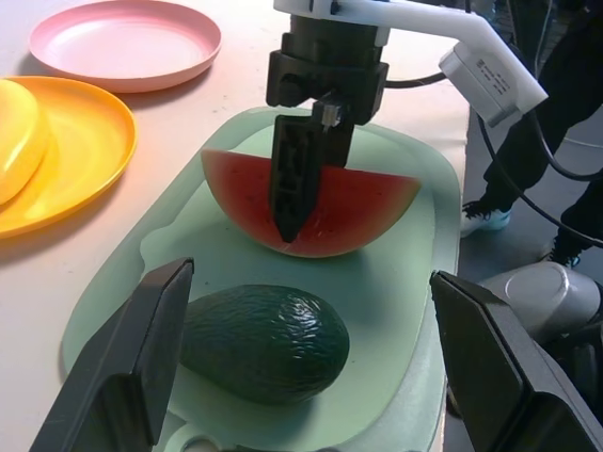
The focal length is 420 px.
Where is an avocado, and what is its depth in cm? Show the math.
Location: (271, 343)
Endpoints: (259, 402), (272, 286)
Size in the image = √((272 - 259)² + (402 - 286)²) = 117 px
Real size ≈ 5.4 cm
Depth = focal length · real size / size in the image = 420 · 5.4 / 117 = 19.4 cm
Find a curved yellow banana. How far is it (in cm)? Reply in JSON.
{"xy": [13, 154], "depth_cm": 30.6}
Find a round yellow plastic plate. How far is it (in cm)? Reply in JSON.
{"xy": [93, 125], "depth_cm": 37.0}
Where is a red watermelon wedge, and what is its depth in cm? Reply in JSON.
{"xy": [361, 203], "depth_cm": 25.3}
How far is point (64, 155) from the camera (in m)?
0.35
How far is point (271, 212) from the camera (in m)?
0.26
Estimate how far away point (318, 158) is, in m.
0.24
